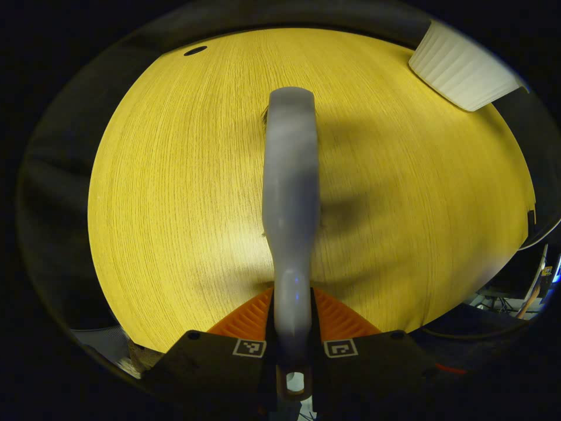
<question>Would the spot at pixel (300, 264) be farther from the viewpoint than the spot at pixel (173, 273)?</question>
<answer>No.</answer>
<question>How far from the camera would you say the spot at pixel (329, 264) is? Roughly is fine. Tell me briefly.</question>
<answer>Looks like 14 cm.</answer>
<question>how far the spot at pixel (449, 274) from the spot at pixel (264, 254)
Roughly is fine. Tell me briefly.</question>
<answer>Around 20 cm, point to point.</answer>
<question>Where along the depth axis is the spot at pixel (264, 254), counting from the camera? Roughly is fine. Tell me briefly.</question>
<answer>I'd estimate 14 cm.</answer>
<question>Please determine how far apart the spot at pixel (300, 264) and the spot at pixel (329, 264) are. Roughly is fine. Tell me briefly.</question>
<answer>Roughly 5 cm in a straight line.</answer>
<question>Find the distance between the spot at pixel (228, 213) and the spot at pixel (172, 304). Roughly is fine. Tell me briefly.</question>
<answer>It's about 11 cm.</answer>
